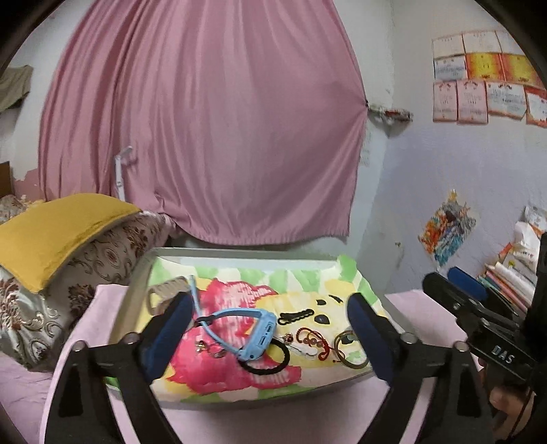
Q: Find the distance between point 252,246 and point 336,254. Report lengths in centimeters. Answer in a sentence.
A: Point 252,246 and point 336,254 sit about 64.5 cm from each other.
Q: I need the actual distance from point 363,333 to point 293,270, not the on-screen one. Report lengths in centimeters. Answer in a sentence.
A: The real-world distance between point 363,333 and point 293,270 is approximately 30.3 cm.
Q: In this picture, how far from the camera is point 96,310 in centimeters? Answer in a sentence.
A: Seen from the camera, point 96,310 lies at a depth of 19.0 cm.
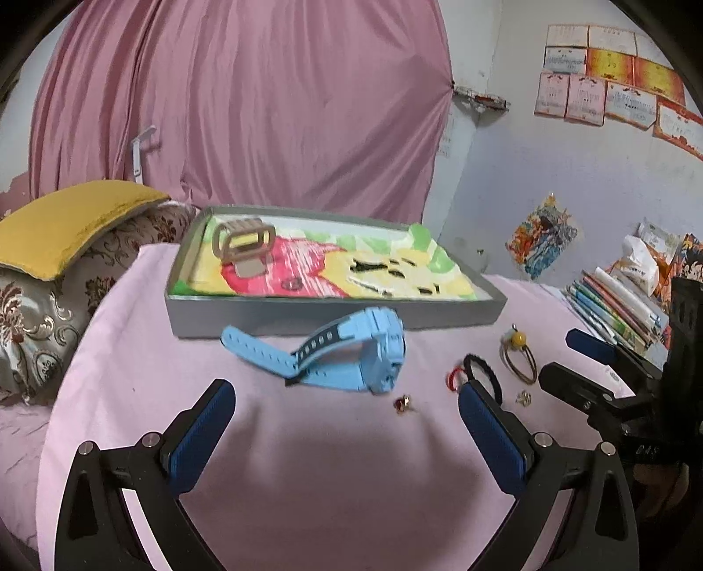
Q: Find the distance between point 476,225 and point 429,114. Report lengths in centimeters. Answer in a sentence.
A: Point 476,225 and point 429,114 sit about 65.7 cm from each other.
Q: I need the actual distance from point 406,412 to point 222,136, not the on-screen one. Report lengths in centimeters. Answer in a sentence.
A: The real-world distance between point 406,412 and point 222,136 is approximately 133.7 cm.
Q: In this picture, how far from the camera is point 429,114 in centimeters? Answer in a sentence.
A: Seen from the camera, point 429,114 lies at a depth of 110.8 cm.
